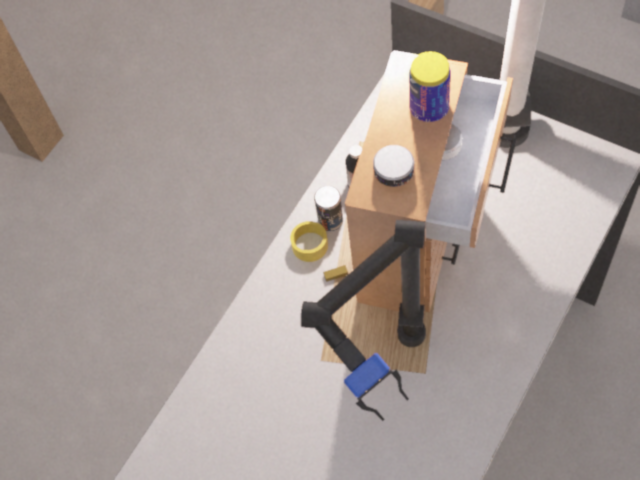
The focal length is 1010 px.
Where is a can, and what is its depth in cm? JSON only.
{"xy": [393, 166], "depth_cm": 205.6}
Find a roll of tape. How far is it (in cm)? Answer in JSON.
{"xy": [306, 229], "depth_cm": 256.1}
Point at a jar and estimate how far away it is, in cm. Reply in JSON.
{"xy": [429, 87], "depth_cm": 203.8}
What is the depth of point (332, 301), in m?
1.95
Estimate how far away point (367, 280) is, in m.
1.95
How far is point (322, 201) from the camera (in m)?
2.48
